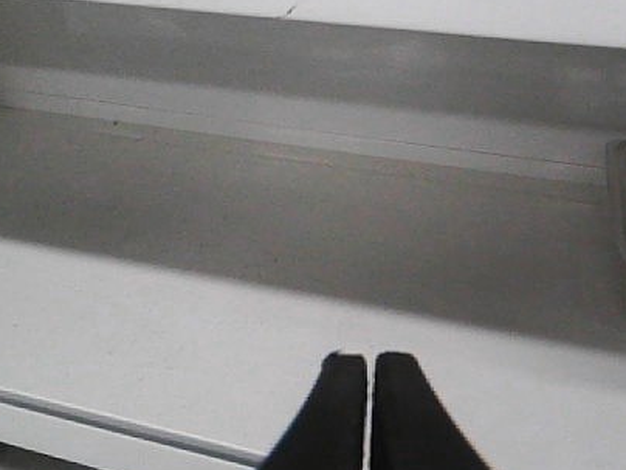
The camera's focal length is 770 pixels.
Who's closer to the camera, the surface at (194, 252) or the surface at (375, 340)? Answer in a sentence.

Depth-wise, of the surface at (194, 252) and the surface at (375, 340), the nearer is the surface at (375, 340).

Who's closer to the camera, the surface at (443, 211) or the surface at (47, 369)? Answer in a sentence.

Depth-wise, of the surface at (443, 211) and the surface at (47, 369), the nearer is the surface at (47, 369).

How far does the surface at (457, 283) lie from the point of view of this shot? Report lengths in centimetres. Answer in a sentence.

Relative to the camera, the surface at (457, 283) sits at a depth of 55.9 centimeters.

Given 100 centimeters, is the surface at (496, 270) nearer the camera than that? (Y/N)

Y.

